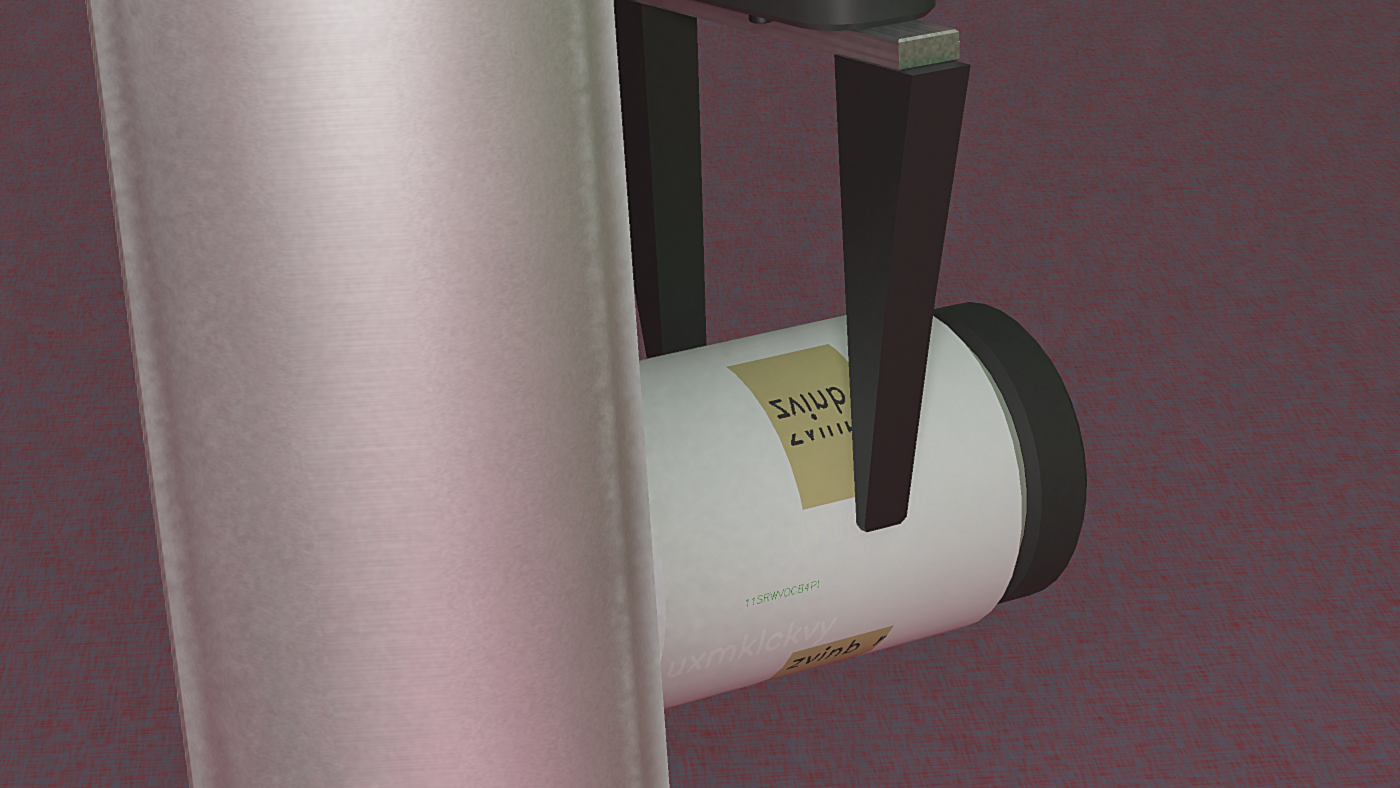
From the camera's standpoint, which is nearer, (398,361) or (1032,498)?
(398,361)

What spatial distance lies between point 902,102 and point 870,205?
0.024 m

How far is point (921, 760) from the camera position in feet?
4.974

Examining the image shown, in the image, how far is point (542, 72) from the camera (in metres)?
0.407

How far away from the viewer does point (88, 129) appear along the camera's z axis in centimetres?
265.1

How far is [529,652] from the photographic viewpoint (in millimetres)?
430

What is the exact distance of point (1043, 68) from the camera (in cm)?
272.7

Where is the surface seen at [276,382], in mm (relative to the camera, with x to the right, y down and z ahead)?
(-44, -1, 413)

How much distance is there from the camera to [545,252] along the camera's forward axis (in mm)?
414

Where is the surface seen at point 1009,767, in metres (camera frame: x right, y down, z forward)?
(0.117, 0.141, 1.506)

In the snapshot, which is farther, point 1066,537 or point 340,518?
point 1066,537

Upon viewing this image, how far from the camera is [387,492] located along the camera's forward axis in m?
0.417

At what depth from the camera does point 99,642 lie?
66.06 inches

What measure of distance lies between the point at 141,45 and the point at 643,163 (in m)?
0.404

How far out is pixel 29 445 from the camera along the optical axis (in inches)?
77.07

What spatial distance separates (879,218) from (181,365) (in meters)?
0.330

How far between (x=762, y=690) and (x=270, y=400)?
118.8cm

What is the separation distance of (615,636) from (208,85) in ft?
0.264

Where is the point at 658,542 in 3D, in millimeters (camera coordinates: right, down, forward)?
(-8, 28, 743)

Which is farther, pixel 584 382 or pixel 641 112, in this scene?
pixel 641 112

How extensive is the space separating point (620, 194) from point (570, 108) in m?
0.019
